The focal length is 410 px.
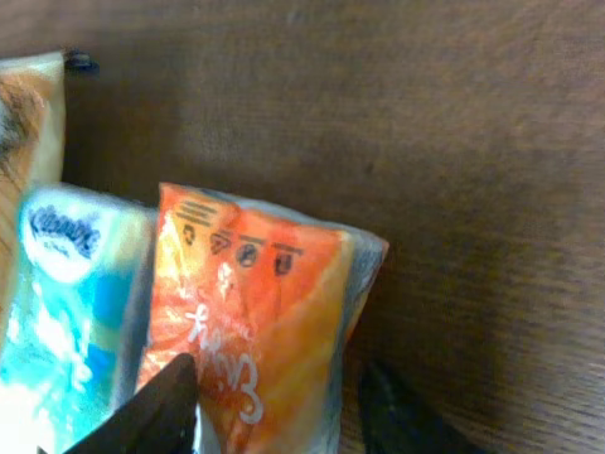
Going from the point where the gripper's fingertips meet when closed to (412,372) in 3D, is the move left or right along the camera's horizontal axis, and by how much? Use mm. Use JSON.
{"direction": "right", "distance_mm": 32}

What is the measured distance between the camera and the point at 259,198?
0.12 metres

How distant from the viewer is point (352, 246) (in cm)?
7.6

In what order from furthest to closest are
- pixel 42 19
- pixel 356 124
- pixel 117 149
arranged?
pixel 42 19 → pixel 117 149 → pixel 356 124

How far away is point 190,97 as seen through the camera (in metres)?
0.13

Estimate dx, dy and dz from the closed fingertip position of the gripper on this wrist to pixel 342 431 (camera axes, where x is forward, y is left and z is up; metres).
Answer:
(0.009, -0.016, -0.017)

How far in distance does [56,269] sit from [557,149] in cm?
12.2

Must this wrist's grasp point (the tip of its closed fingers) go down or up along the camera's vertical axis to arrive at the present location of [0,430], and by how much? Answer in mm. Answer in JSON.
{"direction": "down", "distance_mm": 29}

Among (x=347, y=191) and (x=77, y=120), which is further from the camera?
(x=77, y=120)

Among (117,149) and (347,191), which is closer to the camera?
(347,191)

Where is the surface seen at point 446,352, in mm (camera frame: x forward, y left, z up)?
(95, -33, -29)

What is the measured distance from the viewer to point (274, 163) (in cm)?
11.6

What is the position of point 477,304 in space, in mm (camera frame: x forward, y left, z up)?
(93, -38, -17)

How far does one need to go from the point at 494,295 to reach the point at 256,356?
5.3 cm

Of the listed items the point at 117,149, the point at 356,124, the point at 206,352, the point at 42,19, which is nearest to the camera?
the point at 206,352

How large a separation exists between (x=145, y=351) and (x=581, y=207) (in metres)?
0.10

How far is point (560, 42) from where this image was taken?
0.292ft

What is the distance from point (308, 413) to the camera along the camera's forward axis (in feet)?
0.26

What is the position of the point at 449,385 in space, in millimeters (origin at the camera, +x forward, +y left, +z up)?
(94, -33, -36)

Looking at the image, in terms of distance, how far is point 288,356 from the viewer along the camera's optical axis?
0.248 feet

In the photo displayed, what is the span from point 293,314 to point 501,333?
0.05 m

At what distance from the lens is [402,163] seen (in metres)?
0.10

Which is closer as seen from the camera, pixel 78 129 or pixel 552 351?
pixel 552 351

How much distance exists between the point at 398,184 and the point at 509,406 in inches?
2.13

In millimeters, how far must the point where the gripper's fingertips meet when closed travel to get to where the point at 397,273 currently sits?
38

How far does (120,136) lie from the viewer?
0.469 ft

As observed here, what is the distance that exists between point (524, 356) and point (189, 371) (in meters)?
0.07
